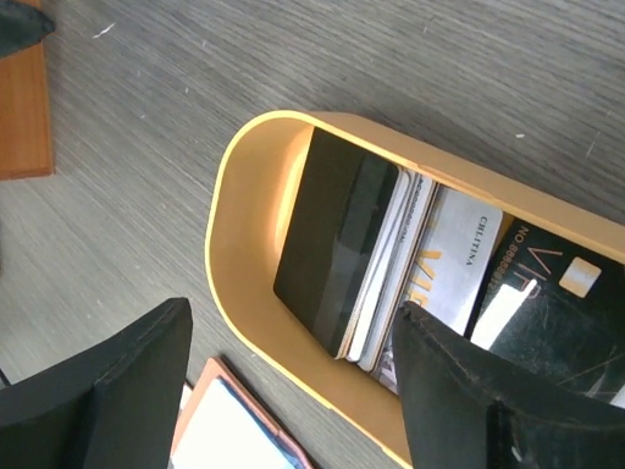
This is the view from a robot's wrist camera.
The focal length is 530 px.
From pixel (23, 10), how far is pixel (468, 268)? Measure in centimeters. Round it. I get 21 cm.
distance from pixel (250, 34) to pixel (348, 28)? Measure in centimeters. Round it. That's roughly 6 cm.
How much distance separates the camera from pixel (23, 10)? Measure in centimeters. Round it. Maybe 22 cm.
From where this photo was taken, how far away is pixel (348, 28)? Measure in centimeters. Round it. Somewhere near 22 cm.
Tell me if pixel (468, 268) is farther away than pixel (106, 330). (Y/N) N
